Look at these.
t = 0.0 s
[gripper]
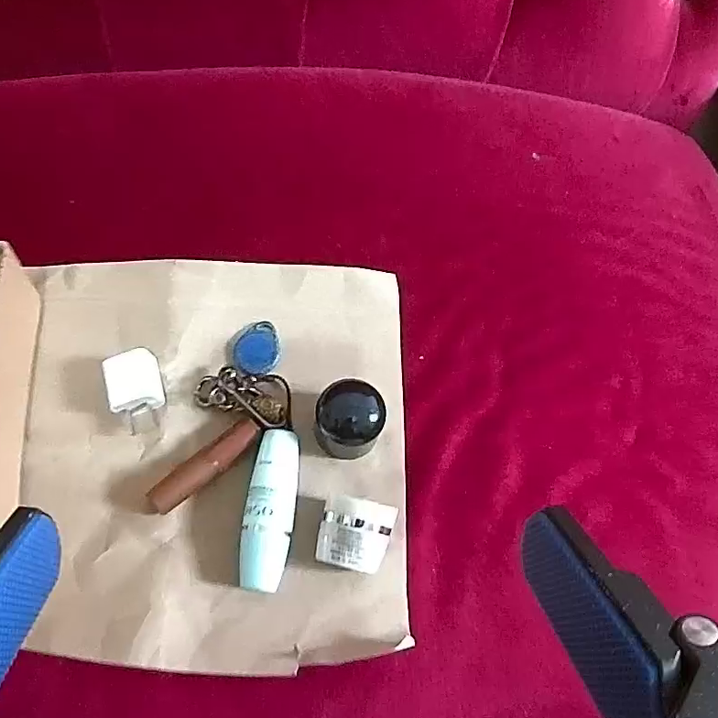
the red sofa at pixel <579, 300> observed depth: 36.5cm
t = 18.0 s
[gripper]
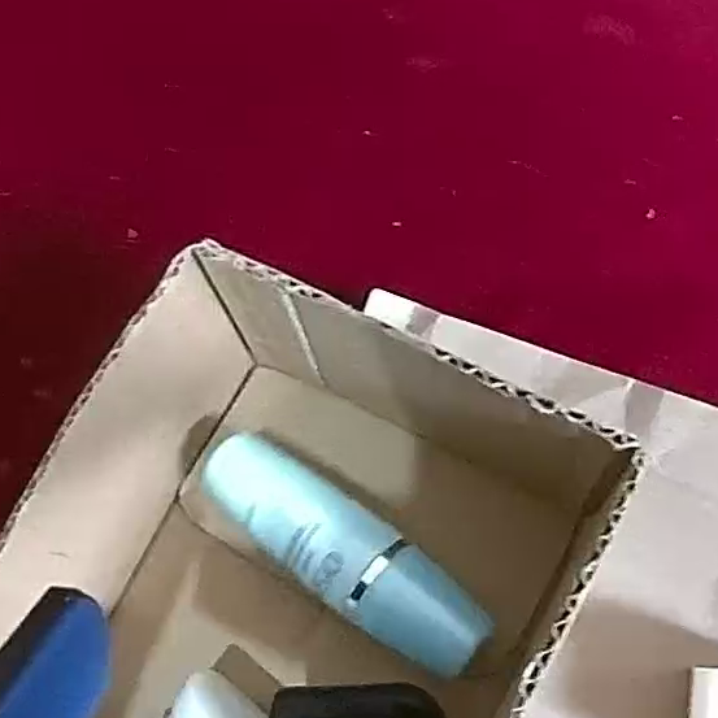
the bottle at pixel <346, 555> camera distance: 19.0cm
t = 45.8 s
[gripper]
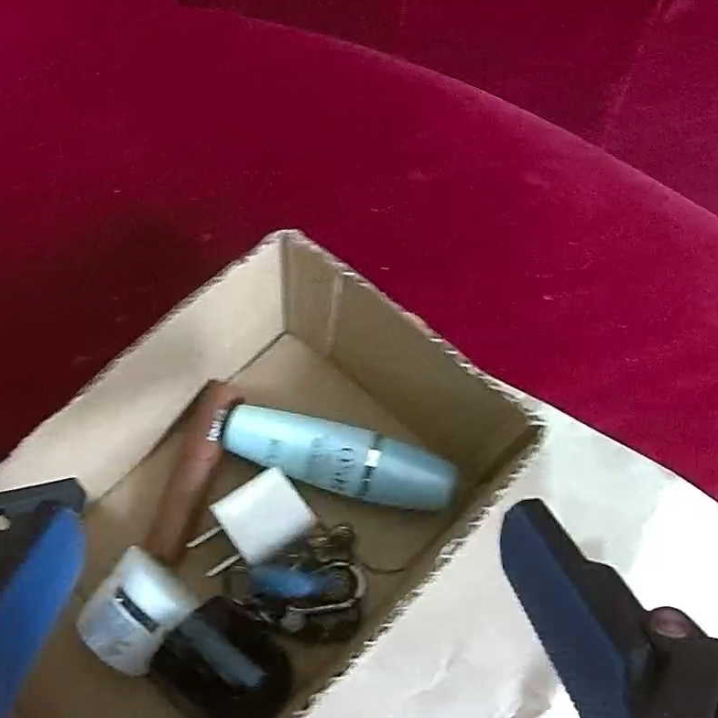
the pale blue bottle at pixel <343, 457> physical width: 2.6cm
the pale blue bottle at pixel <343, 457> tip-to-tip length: 9.1cm
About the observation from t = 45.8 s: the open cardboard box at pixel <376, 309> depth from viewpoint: 19.4cm
